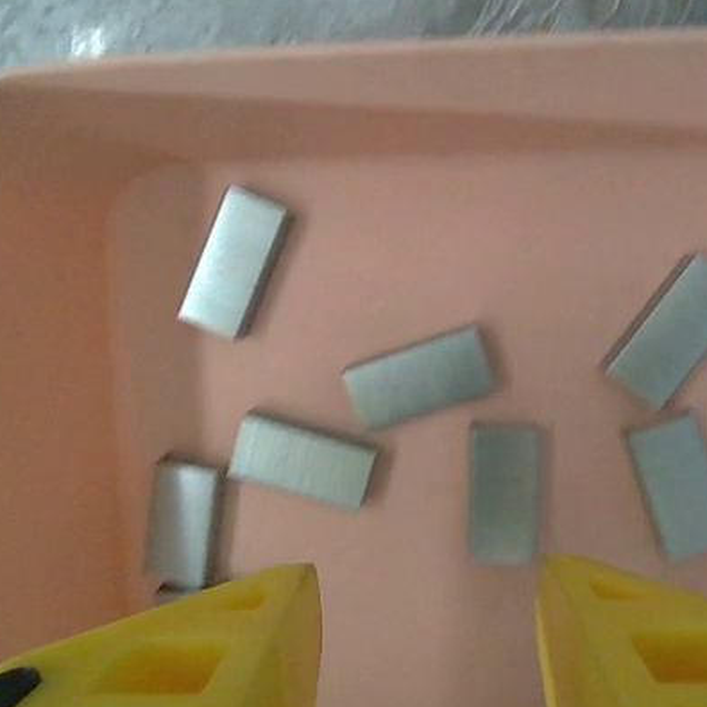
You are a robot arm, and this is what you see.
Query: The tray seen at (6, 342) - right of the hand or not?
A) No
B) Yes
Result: A) No
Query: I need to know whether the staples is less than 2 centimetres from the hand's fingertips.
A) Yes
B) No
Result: B) No
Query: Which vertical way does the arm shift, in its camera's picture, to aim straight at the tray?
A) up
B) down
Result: A) up
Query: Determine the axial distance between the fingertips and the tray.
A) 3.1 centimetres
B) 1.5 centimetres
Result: A) 3.1 centimetres
